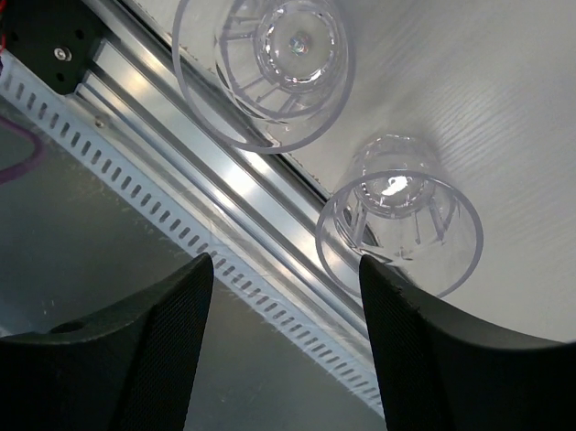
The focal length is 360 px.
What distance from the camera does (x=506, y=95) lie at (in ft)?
0.704

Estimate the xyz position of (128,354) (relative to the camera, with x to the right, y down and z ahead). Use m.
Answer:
(-0.032, 0.028, 0.072)

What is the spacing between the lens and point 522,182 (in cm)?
23.7

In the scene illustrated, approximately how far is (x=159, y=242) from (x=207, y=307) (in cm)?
22.1

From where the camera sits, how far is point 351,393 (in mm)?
383

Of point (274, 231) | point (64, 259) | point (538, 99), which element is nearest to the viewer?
point (538, 99)

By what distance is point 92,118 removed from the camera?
29.0cm

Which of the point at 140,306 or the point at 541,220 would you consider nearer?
the point at 140,306

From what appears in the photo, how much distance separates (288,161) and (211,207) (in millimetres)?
82

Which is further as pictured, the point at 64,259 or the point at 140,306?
the point at 64,259

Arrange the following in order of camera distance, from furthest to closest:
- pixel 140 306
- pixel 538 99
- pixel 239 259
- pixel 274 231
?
pixel 239 259
pixel 274 231
pixel 538 99
pixel 140 306

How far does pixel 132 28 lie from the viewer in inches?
9.86

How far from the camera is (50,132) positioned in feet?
1.009

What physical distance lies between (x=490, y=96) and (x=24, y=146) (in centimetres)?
37.8

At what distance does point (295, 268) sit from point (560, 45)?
0.776 ft

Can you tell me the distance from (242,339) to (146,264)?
12.7cm

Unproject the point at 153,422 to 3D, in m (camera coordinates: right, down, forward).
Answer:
(-0.032, 0.050, 0.086)

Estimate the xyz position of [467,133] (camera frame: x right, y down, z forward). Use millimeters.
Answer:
(116, -53, 230)

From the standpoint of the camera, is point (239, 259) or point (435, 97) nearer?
point (435, 97)

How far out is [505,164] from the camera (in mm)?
234

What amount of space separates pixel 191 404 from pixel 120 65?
0.405 meters

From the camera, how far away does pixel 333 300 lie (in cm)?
32.6

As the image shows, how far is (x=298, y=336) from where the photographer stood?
358 millimetres
